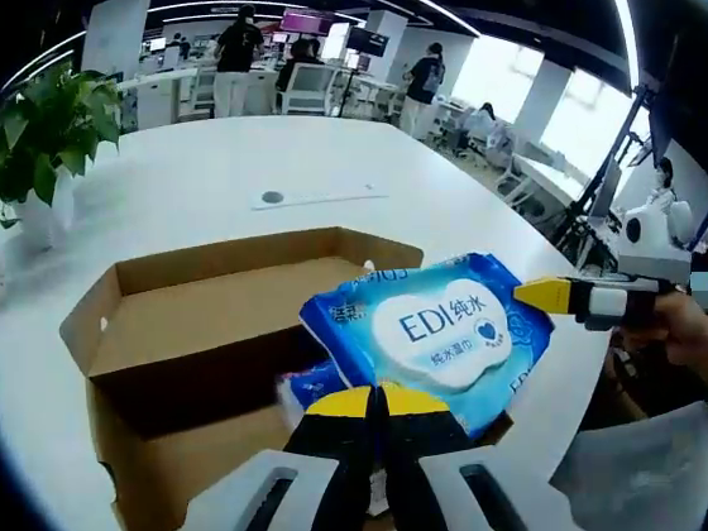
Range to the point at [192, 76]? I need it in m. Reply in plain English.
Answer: Its depth is about 1.900 meters.
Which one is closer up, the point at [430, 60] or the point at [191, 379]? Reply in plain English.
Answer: The nearer one is the point at [191, 379].
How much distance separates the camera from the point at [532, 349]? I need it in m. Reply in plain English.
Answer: Roughly 0.160 meters from the viewpoint.
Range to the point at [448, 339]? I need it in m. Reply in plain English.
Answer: It's roughly 0.148 meters from the lens.
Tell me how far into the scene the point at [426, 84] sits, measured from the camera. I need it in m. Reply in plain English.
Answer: It's 2.856 meters away.
